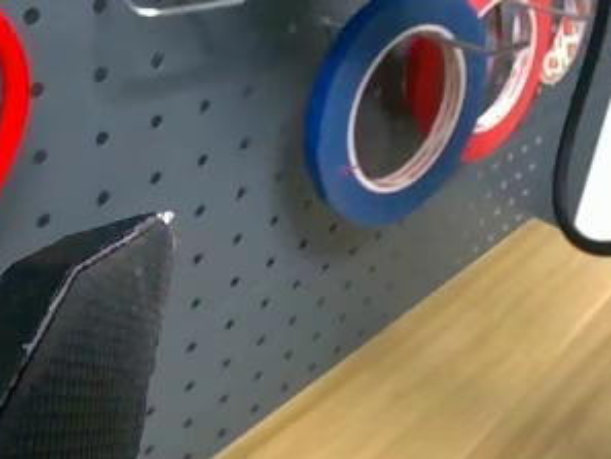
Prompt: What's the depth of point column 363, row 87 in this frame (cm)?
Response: 33.3 centimetres

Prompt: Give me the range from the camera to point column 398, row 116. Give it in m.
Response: 0.402 metres

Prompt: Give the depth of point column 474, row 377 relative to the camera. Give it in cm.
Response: 47.5 centimetres

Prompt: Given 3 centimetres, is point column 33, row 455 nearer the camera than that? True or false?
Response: False

